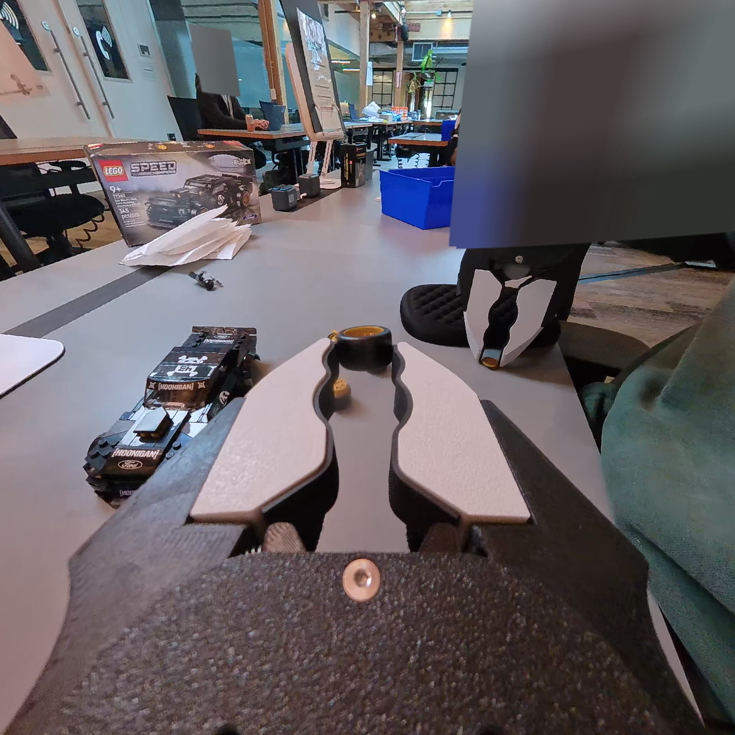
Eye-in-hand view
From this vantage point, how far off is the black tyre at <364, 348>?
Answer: 0.124 metres
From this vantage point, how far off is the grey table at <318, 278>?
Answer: 0.480 metres
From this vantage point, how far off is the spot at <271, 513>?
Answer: 0.063 metres
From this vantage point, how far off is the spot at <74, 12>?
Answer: 3.591 metres
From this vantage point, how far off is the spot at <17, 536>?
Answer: 0.183 metres
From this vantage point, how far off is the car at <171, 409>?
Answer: 0.226 metres
